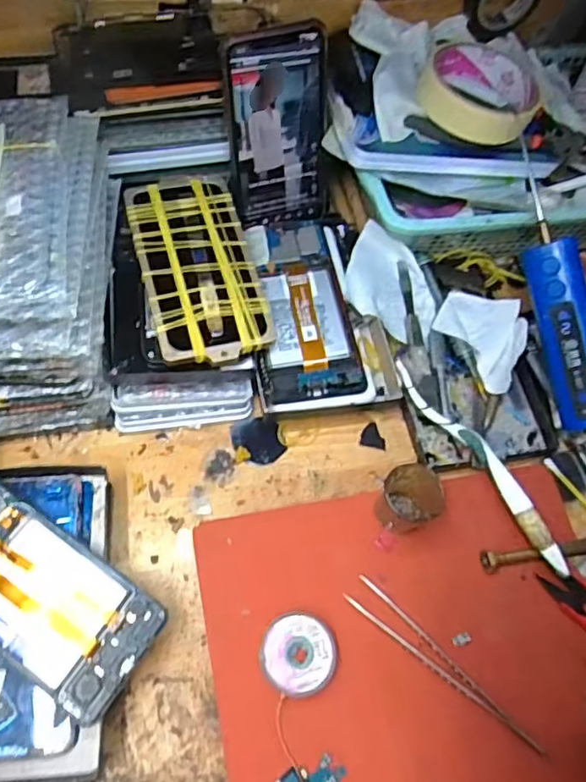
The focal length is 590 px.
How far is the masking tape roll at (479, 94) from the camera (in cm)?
44.9
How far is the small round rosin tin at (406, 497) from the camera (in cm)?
38.8
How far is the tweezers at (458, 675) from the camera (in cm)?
35.9
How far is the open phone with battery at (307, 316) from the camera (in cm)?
44.8
